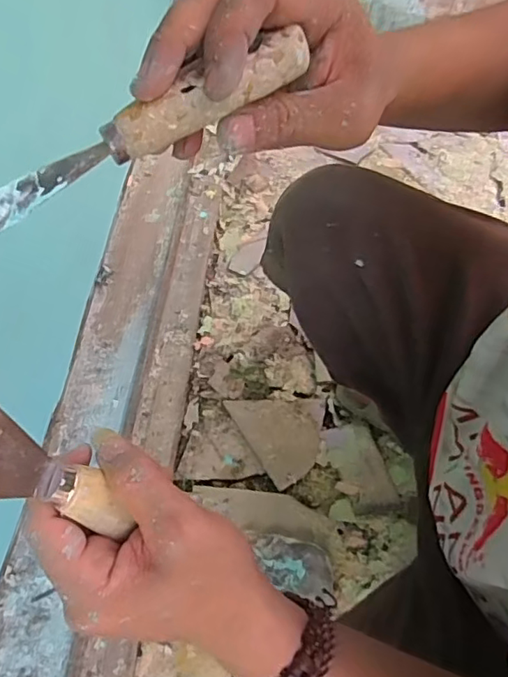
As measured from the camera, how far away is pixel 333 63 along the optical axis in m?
0.232

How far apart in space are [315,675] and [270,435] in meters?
0.485

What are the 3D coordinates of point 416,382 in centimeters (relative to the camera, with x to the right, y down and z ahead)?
(13.6, 3.6, 49.0)

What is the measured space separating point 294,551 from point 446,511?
1.101 ft

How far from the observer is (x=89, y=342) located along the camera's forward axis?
77.0 cm

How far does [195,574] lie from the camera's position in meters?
0.232

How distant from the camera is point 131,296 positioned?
0.812 meters

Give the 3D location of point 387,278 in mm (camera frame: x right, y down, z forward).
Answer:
(110, -51, 474)

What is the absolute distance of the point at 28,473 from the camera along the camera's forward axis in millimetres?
225

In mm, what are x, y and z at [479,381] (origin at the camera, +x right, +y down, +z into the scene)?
(136, 25, 353)

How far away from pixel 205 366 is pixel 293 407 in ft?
0.432

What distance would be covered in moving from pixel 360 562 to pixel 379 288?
366mm

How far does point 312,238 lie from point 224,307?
36.8 cm

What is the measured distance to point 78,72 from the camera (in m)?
1.073

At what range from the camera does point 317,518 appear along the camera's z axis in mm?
699

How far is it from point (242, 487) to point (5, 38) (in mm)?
925

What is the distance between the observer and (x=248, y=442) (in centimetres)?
73.7

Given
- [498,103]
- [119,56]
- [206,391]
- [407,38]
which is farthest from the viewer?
[119,56]

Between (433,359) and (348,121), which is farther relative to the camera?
(433,359)

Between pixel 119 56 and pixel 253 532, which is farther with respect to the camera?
pixel 119 56

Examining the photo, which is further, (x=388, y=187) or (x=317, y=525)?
(x=317, y=525)

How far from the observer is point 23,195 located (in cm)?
20.8

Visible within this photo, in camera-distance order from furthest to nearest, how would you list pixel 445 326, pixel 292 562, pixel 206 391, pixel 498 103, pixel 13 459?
pixel 206 391, pixel 292 562, pixel 445 326, pixel 498 103, pixel 13 459
